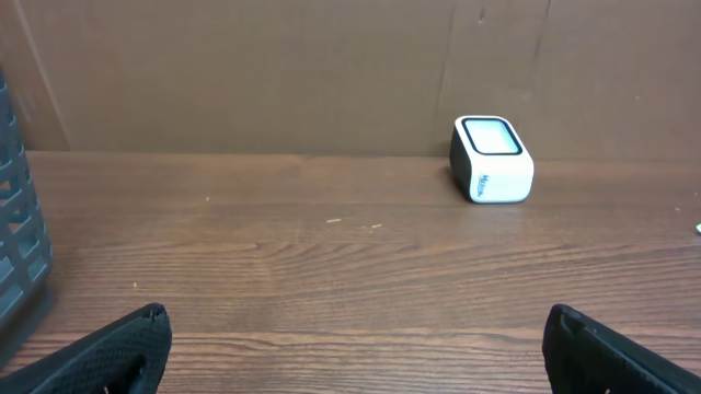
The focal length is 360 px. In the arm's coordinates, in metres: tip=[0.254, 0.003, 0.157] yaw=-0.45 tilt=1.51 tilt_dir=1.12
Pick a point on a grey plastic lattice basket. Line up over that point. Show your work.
Grey plastic lattice basket: pixel (25, 246)
Going straight down, the gripper lands: below the picture
Offset right in the picture ≈ -0.244 m
Offset up in the picture ≈ 0.147 m
Picture right, in the arm's axes = (cos(yaw), sin(yaw)) = (cos(-0.45), sin(-0.45)) = (0.900, -0.435)
Picture up, in the arm's axes = (-sin(yaw), cos(yaw)) = (0.435, 0.900)
Move = offset right * picture right + offset up * picture up = -0.244 * (0.900, -0.435) + 0.147 * (0.435, 0.900) = (-0.156, 0.238) m
Goal = tip + move = (0.254, 0.003) + (-0.156, 0.238) = (0.098, 0.241) m
Length of the move = sqrt((-0.156)^2 + 0.238^2) = 0.285 m
Lined up to begin with (within 0.02 m)? 0.285 >= 0.02, so no
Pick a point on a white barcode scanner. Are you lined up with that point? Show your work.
White barcode scanner: pixel (490, 158)
Going straight down, the gripper lands: below the picture
Offset right in the picture ≈ 0.189 m
Offset up in the picture ≈ 0.380 m
Picture right, in the arm's axes = (cos(yaw), sin(yaw)) = (cos(-0.45), sin(-0.45)) = (0.900, -0.435)
Picture up, in the arm's axes = (-sin(yaw), cos(yaw)) = (0.435, 0.900)
Move = offset right * picture right + offset up * picture up = 0.189 * (0.900, -0.435) + 0.380 * (0.435, 0.900) = (0.335, 0.260) m
Goal = tip + move = (0.254, 0.003) + (0.335, 0.260) = (0.589, 0.263) m
Length of the move = sqrt(0.335^2 + 0.260^2) = 0.424 m
Lined up (within 0.02 m)? 0.424 >= 0.02, so no
